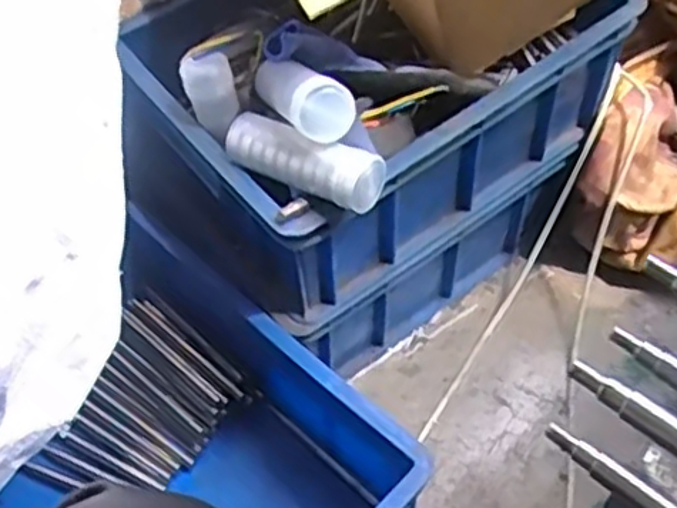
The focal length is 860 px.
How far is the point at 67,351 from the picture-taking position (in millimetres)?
574

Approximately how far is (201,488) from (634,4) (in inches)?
23.35

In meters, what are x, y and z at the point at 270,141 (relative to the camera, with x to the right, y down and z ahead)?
(-0.052, -0.085, 0.656)

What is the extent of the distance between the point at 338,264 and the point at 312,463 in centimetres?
21.1

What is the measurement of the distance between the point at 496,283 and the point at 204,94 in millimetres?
427

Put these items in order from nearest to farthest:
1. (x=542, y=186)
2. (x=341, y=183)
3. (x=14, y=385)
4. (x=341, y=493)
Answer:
1. (x=14, y=385)
2. (x=341, y=183)
3. (x=341, y=493)
4. (x=542, y=186)

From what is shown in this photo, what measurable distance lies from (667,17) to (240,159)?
48.6 cm

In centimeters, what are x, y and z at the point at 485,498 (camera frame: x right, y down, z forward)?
(13.7, 22.9, 81.1)

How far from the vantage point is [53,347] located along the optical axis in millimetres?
565

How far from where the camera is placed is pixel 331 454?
0.820 meters

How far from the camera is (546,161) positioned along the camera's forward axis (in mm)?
863

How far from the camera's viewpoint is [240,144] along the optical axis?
26.17 inches

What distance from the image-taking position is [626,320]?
3.012 ft

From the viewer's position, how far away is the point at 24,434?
0.563 meters

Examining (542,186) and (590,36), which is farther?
(542,186)

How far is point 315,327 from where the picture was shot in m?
0.762

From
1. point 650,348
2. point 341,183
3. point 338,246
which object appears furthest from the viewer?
point 338,246

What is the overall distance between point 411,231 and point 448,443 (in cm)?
22.0

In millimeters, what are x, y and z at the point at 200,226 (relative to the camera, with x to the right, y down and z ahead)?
(-126, -25, 787)

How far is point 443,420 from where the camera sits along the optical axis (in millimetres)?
857

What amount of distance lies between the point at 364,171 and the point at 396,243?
0.158m

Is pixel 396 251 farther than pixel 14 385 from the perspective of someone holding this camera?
Yes

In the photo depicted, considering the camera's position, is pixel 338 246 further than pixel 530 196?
No
